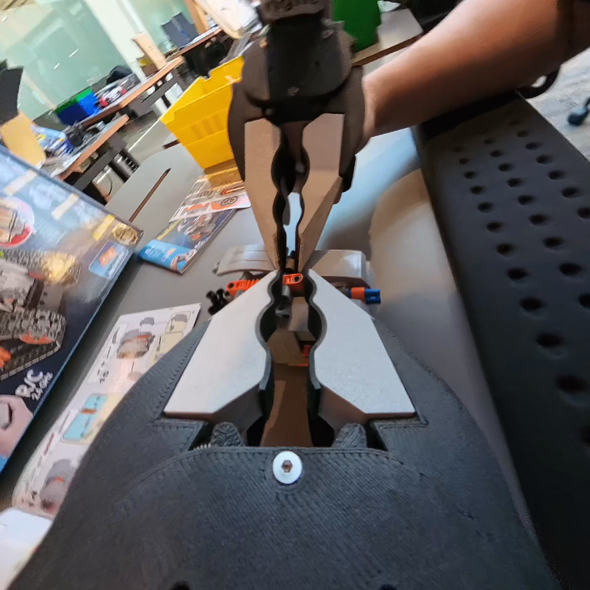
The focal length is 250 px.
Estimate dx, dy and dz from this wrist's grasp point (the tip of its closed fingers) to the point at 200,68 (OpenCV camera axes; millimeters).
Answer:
(-1373, -3281, 3446)

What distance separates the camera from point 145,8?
4.485m

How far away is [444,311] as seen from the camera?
0.563ft

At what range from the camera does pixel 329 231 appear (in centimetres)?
26.2

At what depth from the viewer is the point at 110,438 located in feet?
0.193

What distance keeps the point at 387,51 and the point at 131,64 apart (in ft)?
19.946

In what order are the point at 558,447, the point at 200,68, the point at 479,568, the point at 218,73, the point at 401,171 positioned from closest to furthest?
the point at 479,568, the point at 558,447, the point at 401,171, the point at 218,73, the point at 200,68

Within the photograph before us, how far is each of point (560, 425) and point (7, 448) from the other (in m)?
0.386

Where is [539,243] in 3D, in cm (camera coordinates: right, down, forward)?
(15.2, -3.2, 15.4)

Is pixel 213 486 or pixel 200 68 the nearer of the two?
pixel 213 486

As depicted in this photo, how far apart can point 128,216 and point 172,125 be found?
204 mm

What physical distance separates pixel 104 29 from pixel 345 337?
670.2 centimetres

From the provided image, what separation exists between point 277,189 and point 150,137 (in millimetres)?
5197

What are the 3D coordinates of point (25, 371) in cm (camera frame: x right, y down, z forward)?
(-25.8, 7.3, 23.6)

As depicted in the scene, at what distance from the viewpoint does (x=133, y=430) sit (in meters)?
0.060

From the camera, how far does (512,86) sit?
253mm

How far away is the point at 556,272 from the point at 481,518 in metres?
0.158

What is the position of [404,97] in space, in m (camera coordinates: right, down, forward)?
(0.109, -0.198, 0.248)

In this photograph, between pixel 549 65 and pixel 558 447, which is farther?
pixel 549 65

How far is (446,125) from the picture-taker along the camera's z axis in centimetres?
26.4

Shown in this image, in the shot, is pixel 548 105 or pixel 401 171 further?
pixel 548 105

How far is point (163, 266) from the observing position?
1.108ft

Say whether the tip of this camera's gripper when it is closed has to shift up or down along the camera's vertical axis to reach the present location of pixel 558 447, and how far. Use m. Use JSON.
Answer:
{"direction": "down", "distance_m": 0.079}

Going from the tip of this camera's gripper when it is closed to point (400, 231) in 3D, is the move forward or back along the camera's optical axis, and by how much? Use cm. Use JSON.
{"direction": "forward", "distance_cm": 7.3}

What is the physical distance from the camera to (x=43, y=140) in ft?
5.570

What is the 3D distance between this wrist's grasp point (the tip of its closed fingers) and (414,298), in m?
0.097

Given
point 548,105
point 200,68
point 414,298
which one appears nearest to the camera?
point 414,298
